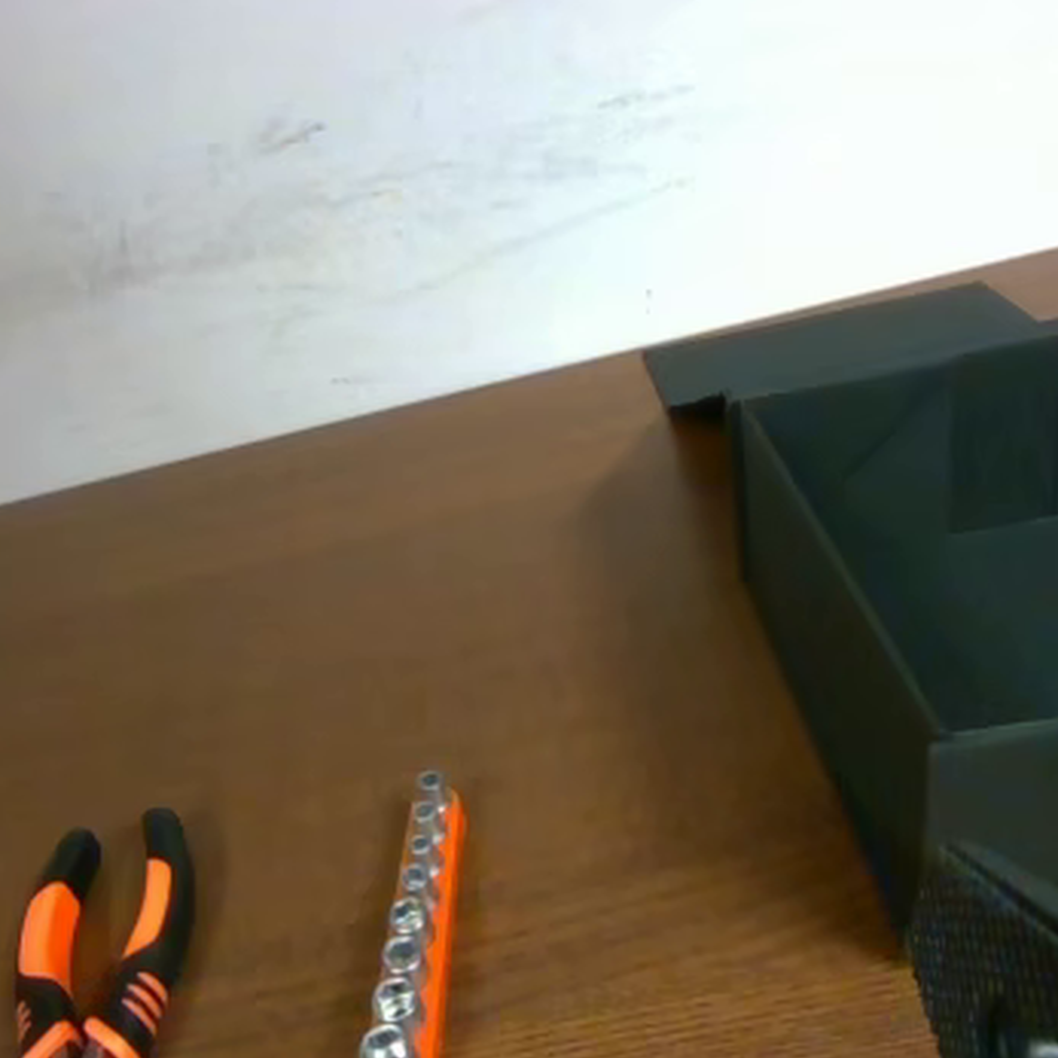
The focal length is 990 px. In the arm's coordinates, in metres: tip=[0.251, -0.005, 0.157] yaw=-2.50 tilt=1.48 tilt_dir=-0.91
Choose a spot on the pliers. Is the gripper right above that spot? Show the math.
Pliers: at (117, 1038)
Where the gripper would land: below the image
Offset right in the image ≈ -0.127 m
Offset up in the image ≈ 0.095 m
Image right, in the arm's axes = (cos(yaw), sin(yaw)) = (cos(-2.50), sin(-2.50)) = (-0.801, -0.598)
Image up, in the arm's axes = (-sin(yaw), cos(yaw)) = (0.598, -0.801)
Move = offset right × image right + offset up × image up = -0.127 × (-0.801, -0.598) + 0.095 × (0.598, -0.801) = (0.159, 0.000) m
Goal = tip + move = (0.251, -0.005) + (0.159, 0.000) = (0.410, -0.005) m
Distance to move = √(0.159² + 0.000²) = 0.159 m
Lined up (within 0.02 m)? 0.159 ≥ 0.02, so no
